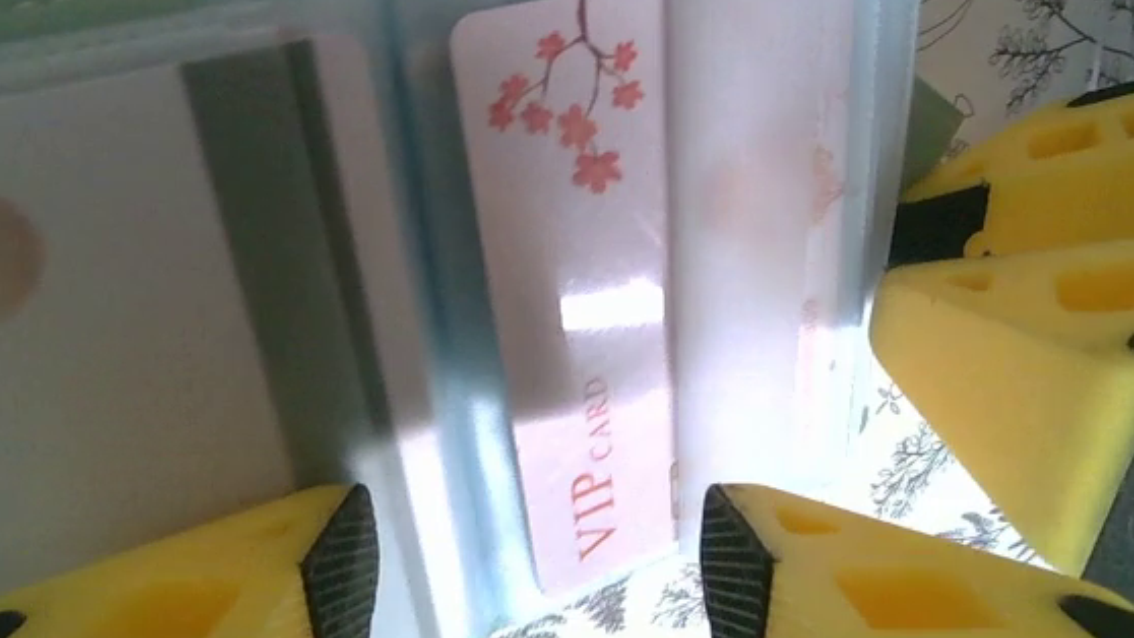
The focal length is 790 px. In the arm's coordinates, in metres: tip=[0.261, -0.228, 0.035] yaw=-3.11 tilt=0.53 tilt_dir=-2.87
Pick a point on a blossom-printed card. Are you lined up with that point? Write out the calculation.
Blossom-printed card: at (563, 72)
Where the gripper would land: (492, 468)
Error right in the image: about 0.009 m
Error up in the image: about 0.051 m
Image right, in the arm's axes = (cos(yaw), sin(yaw)) = (cos(-3.11), sin(-3.11)) = (-1.000, -0.032)
Image up, in the arm's axes = (-sin(yaw), cos(yaw)) = (0.032, -1.000)
Move = error right * image right + error up * image up = 0.009 * (-1.000, -0.032) + 0.051 * (0.032, -1.000) = (-0.007, -0.051) m
Target = tip + move = (0.261, -0.228) + (-0.007, -0.051) = (0.254, -0.279) m
Distance to move = sqrt((-0.007)^2 + (-0.051)^2) = 0.051 m
Lined up (within 0.02 m)? 0.051 >= 0.02, so no
